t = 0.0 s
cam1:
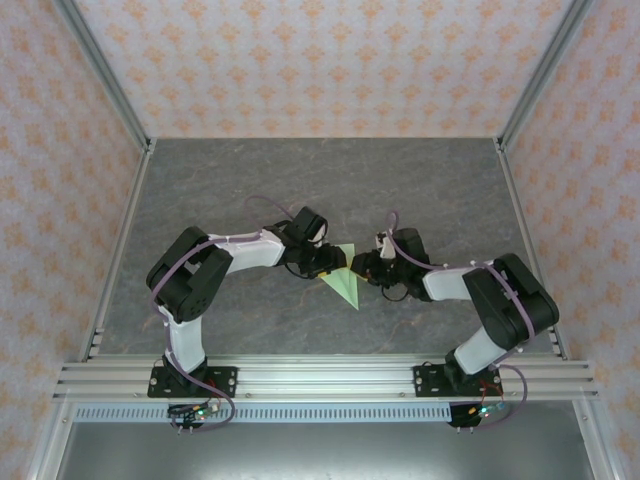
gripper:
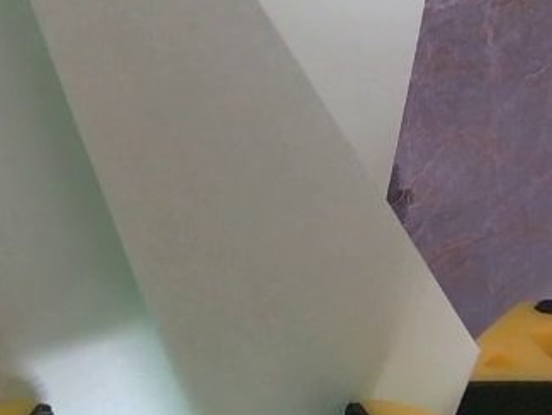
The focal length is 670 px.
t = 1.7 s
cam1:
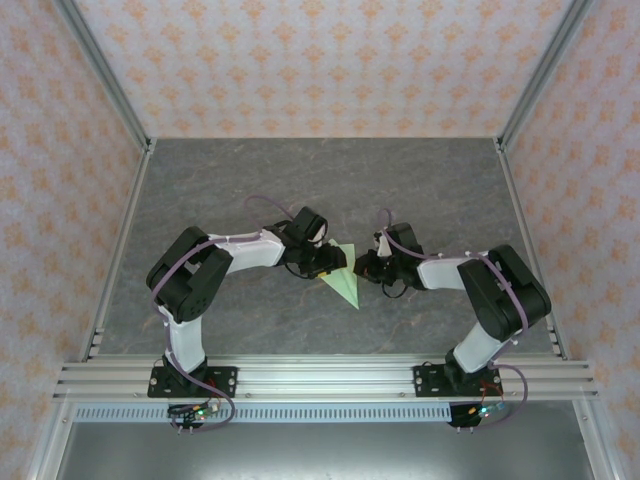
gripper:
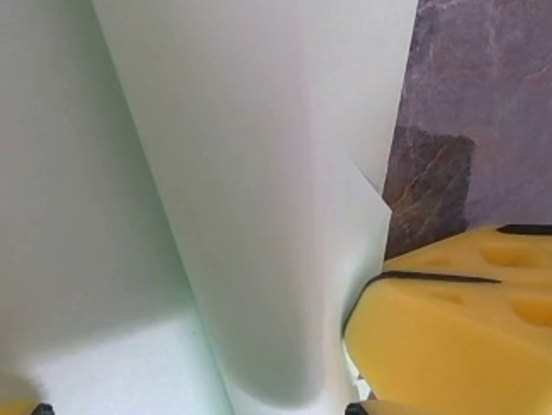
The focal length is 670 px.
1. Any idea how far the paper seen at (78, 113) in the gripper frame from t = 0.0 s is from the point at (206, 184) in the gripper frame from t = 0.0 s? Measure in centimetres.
1.9
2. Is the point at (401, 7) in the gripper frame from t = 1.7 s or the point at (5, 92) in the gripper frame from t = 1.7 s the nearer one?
point at (5, 92) in the gripper frame from t = 1.7 s
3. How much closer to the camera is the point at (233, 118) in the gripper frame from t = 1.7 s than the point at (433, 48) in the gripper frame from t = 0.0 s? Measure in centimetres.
3.6
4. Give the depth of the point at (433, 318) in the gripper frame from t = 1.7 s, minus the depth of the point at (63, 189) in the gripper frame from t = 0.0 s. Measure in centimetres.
3.3
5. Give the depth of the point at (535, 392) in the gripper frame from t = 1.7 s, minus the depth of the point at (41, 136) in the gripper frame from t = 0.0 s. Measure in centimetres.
2.7
